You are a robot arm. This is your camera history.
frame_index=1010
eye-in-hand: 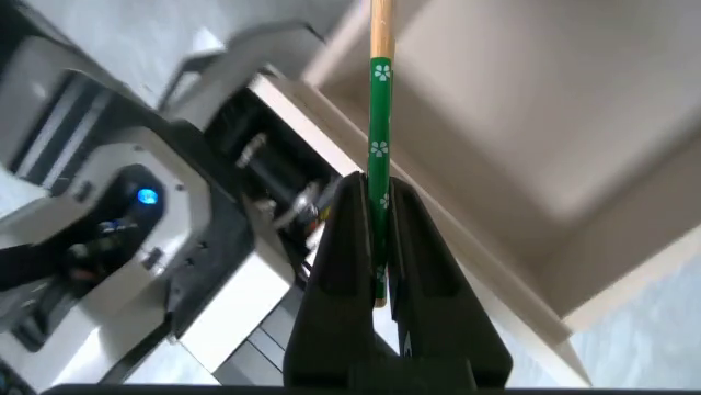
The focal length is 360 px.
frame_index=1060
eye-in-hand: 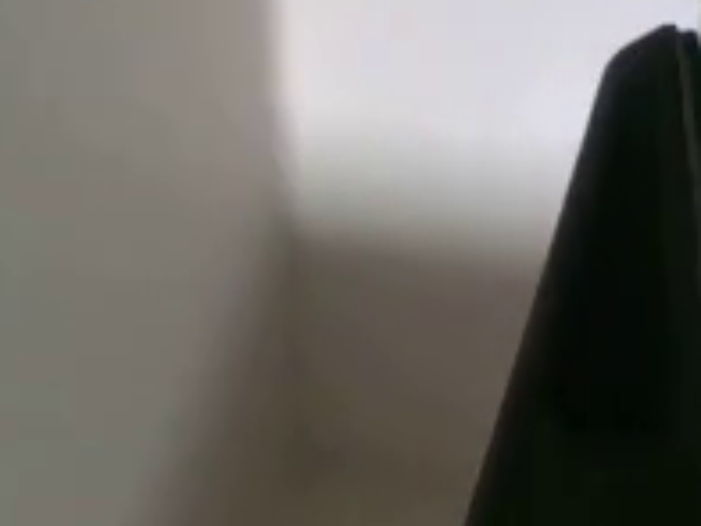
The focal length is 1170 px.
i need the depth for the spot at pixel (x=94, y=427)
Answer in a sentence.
It's 19.8 centimeters away.
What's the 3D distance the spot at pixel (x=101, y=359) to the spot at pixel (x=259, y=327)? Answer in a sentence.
I get 5.4 centimeters.
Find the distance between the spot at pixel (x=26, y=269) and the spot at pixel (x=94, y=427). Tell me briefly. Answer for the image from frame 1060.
Roughly 3.3 centimeters in a straight line.
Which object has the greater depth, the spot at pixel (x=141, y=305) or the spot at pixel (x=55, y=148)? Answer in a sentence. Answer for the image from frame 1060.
I'd go with the spot at pixel (x=141, y=305).
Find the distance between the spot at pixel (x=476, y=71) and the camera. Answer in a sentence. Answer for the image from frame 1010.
I'd say 44.2 centimeters.
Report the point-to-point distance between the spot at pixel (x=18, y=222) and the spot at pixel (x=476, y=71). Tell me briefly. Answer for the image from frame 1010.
Around 51.3 centimeters, point to point.
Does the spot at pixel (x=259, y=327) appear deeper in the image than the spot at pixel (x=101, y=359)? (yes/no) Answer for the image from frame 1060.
yes
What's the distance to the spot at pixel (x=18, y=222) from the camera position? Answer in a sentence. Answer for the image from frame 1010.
It's roughly 33.8 centimeters from the lens.
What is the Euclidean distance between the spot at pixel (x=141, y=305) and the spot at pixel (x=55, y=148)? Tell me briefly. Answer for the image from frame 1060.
3.7 centimeters
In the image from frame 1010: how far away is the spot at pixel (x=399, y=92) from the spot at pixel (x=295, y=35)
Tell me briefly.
28.2 centimeters
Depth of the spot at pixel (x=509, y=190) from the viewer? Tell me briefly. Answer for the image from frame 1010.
46.0 centimeters, roughly.
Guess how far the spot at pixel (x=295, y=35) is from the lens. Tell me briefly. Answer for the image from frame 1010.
63.8 centimeters or so.
